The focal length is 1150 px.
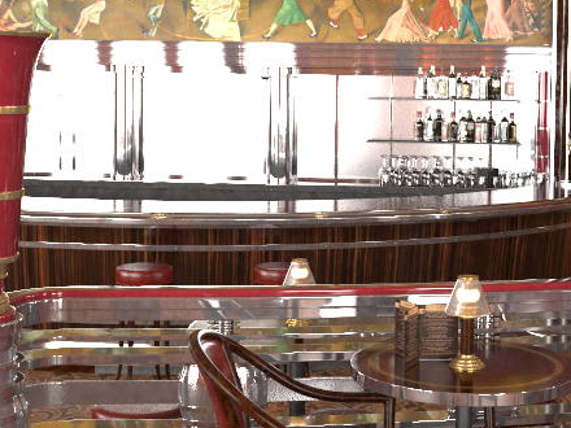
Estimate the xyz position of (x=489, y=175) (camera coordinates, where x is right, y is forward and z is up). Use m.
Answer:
(1.77, 9.87, 0.33)

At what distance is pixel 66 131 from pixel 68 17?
1.07 metres

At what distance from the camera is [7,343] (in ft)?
10.3

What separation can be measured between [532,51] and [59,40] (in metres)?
4.23

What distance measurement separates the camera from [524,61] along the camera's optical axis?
32.4 feet

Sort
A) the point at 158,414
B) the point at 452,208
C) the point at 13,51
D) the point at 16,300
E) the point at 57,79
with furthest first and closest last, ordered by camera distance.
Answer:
the point at 57,79 → the point at 452,208 → the point at 158,414 → the point at 16,300 → the point at 13,51

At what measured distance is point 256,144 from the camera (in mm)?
10532

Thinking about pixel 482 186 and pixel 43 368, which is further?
pixel 482 186

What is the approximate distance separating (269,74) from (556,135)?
8.50 feet

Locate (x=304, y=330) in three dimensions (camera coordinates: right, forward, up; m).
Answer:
(0.06, 3.58, -0.35)

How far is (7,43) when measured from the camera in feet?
9.79

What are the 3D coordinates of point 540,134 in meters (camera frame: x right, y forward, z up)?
(2.24, 9.97, 0.70)

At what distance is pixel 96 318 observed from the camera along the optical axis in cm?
349

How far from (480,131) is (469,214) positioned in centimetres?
240

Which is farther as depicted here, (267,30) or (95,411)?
(267,30)

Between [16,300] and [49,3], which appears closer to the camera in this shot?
[16,300]

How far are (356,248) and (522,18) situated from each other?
3304 mm

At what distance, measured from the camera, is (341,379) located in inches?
142

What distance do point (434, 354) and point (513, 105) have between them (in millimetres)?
7203

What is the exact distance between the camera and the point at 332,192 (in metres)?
10.0

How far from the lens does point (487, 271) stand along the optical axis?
324 inches

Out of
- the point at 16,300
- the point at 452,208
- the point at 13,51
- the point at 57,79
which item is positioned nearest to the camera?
the point at 13,51

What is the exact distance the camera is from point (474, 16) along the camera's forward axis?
32.5 ft
